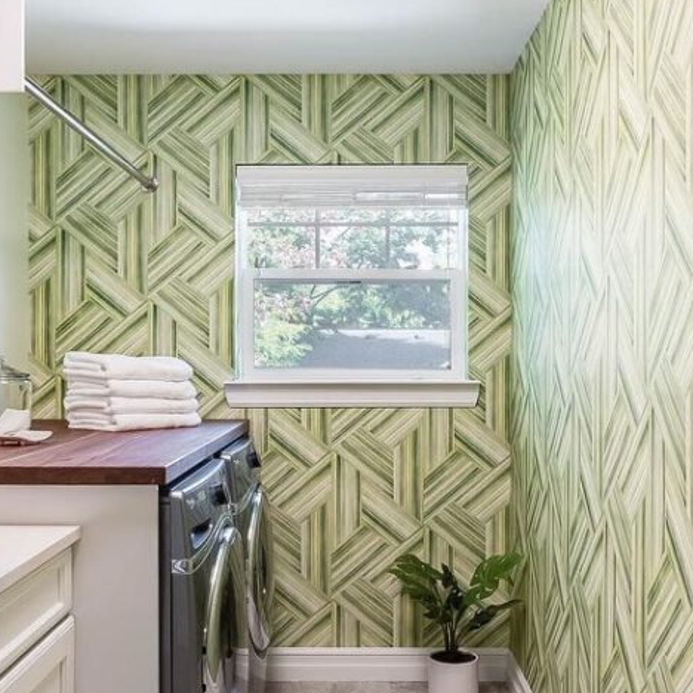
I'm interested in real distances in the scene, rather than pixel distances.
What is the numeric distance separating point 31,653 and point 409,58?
273 centimetres

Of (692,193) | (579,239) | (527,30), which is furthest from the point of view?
(527,30)

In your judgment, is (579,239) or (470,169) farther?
(470,169)

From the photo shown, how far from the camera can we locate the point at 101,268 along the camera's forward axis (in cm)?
415

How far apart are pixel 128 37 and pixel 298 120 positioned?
75 centimetres

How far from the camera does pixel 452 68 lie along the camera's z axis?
412 centimetres

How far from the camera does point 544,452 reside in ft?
11.3

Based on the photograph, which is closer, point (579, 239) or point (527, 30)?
point (579, 239)

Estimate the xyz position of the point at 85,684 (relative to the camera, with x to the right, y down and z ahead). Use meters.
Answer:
(-0.55, 0.71, 2.18)

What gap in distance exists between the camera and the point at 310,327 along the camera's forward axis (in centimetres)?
422

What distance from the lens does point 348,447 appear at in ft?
13.5

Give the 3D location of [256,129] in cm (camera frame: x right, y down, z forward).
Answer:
(-34, -80, 419)

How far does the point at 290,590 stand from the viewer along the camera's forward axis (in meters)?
4.07

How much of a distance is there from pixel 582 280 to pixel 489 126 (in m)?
1.46

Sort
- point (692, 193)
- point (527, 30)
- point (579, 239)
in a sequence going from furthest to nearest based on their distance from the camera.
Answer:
point (527, 30) → point (579, 239) → point (692, 193)

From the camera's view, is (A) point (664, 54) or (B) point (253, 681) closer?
(A) point (664, 54)

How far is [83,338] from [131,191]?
1.90 ft

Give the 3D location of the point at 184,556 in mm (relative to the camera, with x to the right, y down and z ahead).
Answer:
(-346, 446, 2250)

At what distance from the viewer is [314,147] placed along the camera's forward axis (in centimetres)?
419

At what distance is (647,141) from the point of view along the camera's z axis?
7.41 feet

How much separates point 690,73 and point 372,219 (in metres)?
2.32

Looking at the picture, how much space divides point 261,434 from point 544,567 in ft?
4.04

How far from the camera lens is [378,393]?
163 inches
